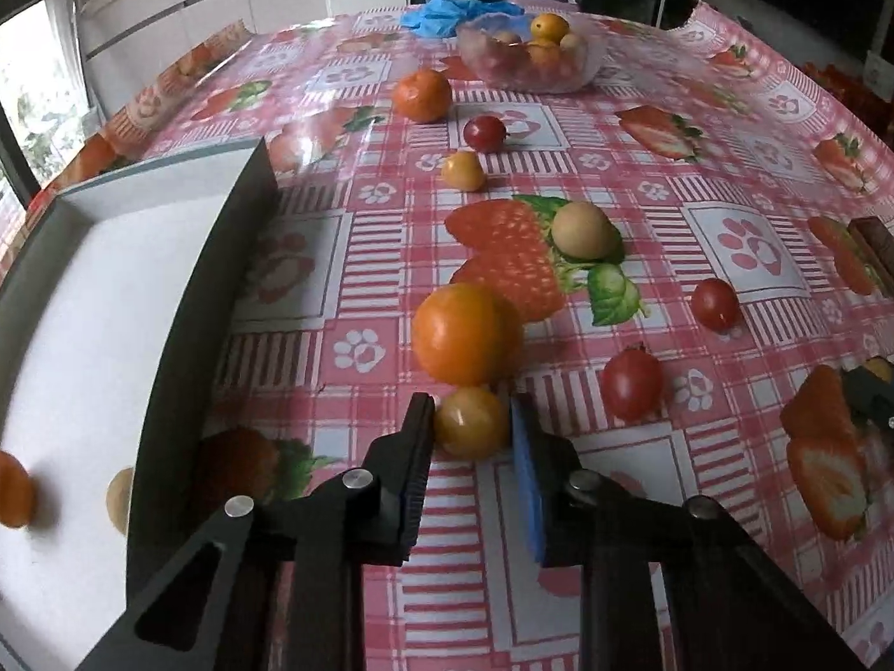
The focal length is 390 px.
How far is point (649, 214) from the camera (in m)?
0.198
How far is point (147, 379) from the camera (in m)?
0.128
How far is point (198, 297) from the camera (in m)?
0.124
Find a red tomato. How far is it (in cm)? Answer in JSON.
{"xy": [483, 134], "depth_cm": 21.5}
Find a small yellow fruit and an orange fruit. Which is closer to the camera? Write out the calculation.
Small yellow fruit: pixel (547, 25), depth ≈ 28.0 cm
Orange fruit: pixel (466, 330), depth ≈ 11.6 cm
Comparison: 11.6 < 28.0
Answer: orange fruit
